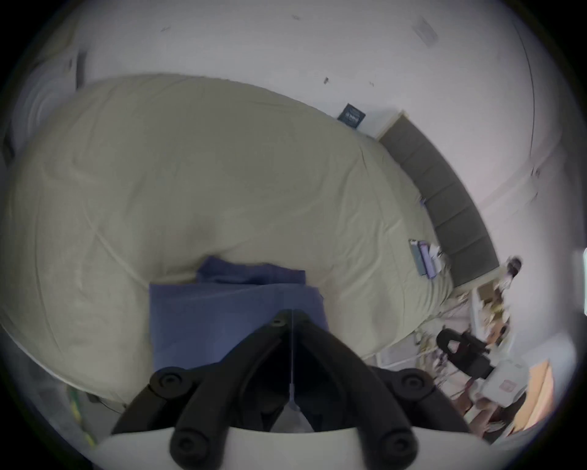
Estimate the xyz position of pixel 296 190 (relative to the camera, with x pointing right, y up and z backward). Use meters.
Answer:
(0.006, 0.098, -0.370)

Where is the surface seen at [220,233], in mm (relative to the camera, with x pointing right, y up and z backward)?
(-107, 4, -242)

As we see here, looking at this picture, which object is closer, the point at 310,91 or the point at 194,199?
the point at 194,199

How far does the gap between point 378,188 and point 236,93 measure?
0.664 meters

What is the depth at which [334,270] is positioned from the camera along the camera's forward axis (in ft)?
1.086

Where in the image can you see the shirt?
[227, 314]

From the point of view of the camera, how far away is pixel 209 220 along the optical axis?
240mm

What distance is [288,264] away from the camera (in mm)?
281

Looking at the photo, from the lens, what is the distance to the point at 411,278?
1.659ft

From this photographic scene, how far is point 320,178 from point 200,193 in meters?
0.305

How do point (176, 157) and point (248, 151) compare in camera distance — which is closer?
point (176, 157)

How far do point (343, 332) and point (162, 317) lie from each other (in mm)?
289

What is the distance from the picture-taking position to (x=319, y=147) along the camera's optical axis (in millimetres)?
538

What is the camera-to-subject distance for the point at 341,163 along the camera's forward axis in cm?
55.9

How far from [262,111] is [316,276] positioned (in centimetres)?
54.0

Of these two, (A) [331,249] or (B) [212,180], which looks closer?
(B) [212,180]

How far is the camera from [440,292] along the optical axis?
1.994 ft

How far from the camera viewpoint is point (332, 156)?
54.7 centimetres
